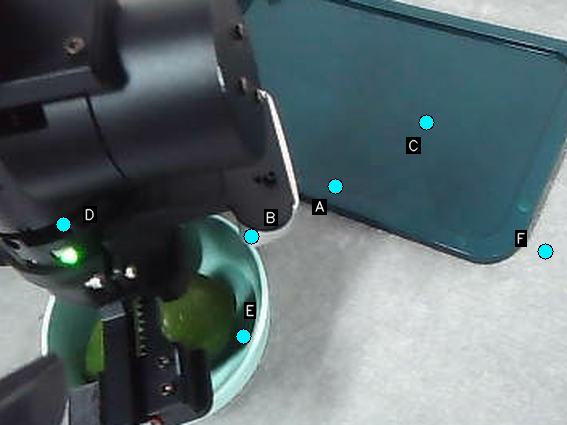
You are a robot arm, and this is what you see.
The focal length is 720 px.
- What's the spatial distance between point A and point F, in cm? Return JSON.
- {"result_cm": 13.0}
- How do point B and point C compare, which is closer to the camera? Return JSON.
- {"result": "point B"}
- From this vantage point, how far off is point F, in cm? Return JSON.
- {"result_cm": 40.0}
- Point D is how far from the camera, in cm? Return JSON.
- {"result_cm": 26.0}
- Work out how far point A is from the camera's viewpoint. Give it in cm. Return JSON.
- {"result_cm": 44.7}
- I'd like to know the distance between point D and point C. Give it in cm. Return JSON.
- {"result_cm": 26.4}
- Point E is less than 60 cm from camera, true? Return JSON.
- {"result": true}
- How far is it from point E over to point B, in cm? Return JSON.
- {"result_cm": 6.1}
